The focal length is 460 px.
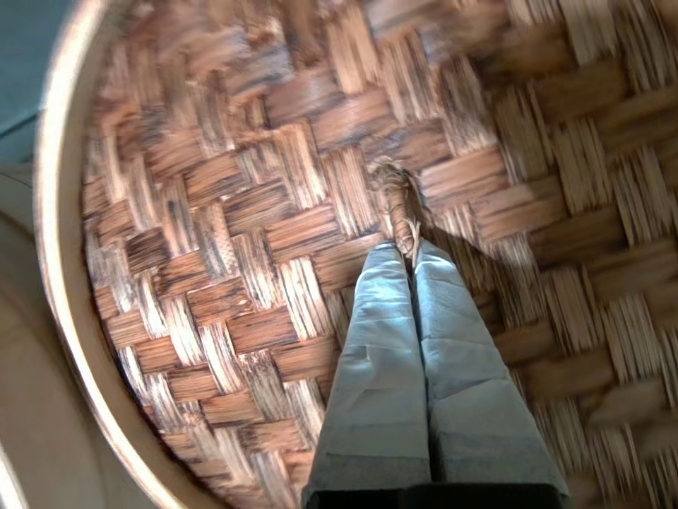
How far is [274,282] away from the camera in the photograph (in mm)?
155

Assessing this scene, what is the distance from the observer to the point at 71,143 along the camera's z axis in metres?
0.16

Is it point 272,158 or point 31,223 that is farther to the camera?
point 31,223

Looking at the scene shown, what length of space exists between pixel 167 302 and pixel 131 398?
4.3 centimetres

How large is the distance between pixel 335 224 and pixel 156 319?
0.254ft

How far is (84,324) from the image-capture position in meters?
0.17

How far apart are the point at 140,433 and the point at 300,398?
65mm

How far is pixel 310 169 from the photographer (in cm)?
14.5

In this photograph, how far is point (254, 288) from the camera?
0.16 m

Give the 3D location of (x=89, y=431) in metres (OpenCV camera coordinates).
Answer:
(-0.096, 0.069, 0.182)

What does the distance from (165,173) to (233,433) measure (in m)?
0.10

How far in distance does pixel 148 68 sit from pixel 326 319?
101mm

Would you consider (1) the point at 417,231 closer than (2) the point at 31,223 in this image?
Yes

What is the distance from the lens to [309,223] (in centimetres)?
14.7

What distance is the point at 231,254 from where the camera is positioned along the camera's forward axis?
6.22 inches

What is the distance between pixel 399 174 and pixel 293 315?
0.192ft

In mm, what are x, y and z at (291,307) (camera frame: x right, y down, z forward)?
(-16, 18, 155)

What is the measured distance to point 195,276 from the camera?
6.43 inches

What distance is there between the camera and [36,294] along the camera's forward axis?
18.9cm

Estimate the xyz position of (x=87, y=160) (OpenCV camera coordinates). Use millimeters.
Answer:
(-88, -33, 166)
